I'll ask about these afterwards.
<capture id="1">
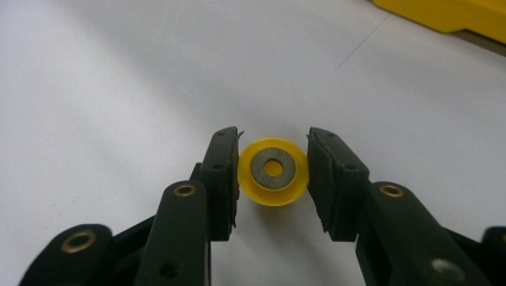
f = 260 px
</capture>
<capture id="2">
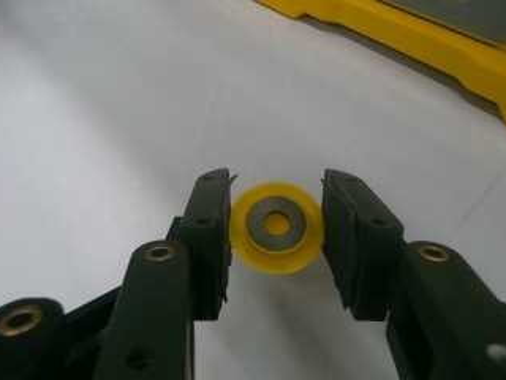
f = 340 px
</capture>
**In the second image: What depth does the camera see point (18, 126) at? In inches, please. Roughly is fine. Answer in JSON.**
{"estimate_in": 7}

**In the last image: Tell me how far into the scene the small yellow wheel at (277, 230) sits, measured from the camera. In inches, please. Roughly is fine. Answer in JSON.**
{"estimate_in": 4}

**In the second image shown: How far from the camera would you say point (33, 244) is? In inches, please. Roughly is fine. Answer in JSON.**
{"estimate_in": 6}

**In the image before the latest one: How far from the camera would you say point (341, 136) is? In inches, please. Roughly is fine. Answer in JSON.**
{"estimate_in": 5}

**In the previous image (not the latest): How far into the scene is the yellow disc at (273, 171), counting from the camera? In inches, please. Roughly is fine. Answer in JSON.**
{"estimate_in": 4}

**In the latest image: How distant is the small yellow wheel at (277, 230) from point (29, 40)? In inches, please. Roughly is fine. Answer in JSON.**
{"estimate_in": 9}

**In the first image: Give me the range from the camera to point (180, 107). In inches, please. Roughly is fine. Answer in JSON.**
{"estimate_in": 6}

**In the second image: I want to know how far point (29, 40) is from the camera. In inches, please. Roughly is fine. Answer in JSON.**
{"estimate_in": 9}

